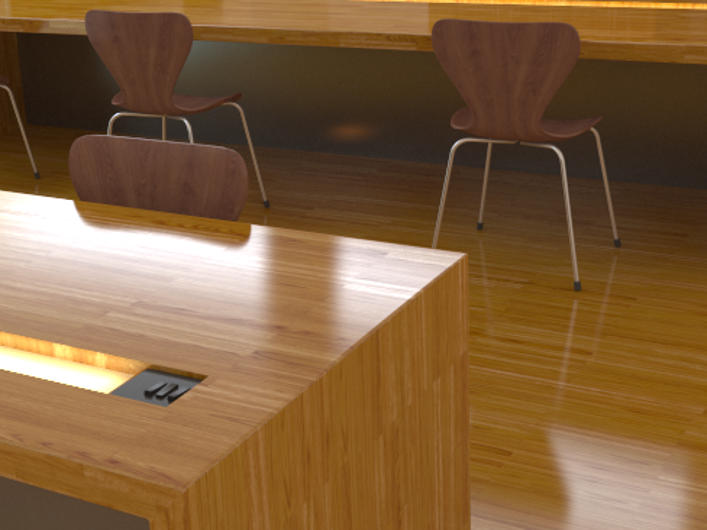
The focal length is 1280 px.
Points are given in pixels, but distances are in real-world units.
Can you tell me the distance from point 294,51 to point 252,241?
2759 mm

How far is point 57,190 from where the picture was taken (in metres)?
4.43

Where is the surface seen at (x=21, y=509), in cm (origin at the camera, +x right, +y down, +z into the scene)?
(-38, 28, 145)

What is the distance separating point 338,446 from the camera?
162 centimetres

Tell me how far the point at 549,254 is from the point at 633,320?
1.65 ft

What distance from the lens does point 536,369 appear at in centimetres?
297

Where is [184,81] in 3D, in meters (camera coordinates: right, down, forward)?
(-0.66, -0.71, 4.94)

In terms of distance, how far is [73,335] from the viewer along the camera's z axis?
66.4 inches

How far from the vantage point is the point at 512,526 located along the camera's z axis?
93.0 inches

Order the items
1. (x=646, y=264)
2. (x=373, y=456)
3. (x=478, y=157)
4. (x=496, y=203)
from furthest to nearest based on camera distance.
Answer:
(x=478, y=157), (x=496, y=203), (x=646, y=264), (x=373, y=456)

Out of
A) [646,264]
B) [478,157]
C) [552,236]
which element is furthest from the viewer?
[478,157]

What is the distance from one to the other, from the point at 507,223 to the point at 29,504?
8.69 feet

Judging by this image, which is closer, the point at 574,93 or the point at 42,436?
the point at 42,436

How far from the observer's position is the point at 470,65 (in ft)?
11.0

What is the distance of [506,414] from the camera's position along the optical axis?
9.07 feet

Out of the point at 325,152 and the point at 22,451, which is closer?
the point at 22,451

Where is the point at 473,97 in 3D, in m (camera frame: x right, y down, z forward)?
(0.31, -0.44, 3.39)

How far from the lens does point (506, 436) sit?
105 inches

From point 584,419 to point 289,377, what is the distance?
52.2 inches

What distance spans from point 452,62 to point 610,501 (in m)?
1.35

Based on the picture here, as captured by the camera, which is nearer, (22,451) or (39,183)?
(22,451)

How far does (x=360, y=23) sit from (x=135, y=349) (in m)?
2.37

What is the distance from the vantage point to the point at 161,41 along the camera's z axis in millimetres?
3700
